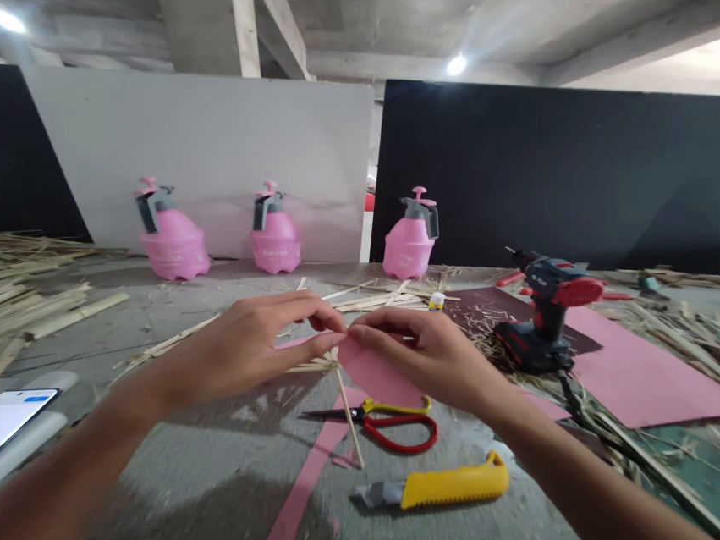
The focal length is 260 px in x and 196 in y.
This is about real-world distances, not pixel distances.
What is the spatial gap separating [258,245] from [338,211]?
0.249 metres

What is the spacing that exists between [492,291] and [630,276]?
527mm

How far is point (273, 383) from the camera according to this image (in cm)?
39.9

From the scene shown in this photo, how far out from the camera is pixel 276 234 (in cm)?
66.9

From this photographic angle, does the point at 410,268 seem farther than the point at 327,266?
No

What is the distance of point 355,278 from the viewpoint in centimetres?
73.5

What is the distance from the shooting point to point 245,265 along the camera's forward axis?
0.799 metres

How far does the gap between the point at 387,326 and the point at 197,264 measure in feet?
2.045

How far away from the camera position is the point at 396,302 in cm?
61.8

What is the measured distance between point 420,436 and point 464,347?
228mm

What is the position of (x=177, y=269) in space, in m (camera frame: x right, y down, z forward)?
(-0.450, -0.003, 0.654)

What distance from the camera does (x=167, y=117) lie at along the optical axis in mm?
606

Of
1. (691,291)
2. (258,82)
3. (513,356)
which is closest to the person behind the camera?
(513,356)

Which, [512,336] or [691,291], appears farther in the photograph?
[691,291]

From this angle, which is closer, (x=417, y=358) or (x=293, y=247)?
(x=417, y=358)

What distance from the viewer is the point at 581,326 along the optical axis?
1.753 ft

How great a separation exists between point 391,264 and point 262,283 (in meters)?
0.344

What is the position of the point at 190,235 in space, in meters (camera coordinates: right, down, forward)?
(-0.407, -0.111, 0.631)

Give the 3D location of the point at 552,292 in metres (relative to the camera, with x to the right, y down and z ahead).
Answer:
(0.257, 0.040, 0.356)

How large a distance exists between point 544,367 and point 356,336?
366 millimetres

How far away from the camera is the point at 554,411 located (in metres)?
0.367

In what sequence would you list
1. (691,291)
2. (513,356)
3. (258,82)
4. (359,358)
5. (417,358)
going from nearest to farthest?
(417,358)
(359,358)
(513,356)
(258,82)
(691,291)

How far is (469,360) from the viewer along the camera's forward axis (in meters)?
0.194
